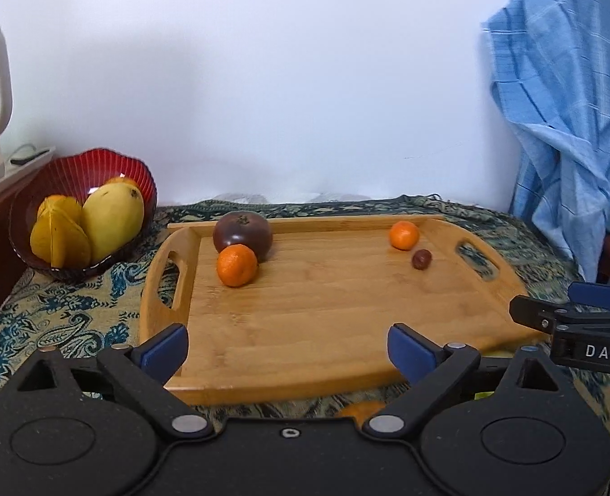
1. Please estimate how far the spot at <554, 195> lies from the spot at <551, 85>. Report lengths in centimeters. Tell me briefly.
I'd say 23 cm.
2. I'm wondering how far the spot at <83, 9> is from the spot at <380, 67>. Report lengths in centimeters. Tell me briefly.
My estimate is 57 cm.
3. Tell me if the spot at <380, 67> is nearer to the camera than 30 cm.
No.
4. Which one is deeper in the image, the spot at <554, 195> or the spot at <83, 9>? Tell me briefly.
I think the spot at <554, 195>.
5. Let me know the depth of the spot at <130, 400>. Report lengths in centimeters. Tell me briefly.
That's 7 cm.
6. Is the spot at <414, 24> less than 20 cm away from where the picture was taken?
No.
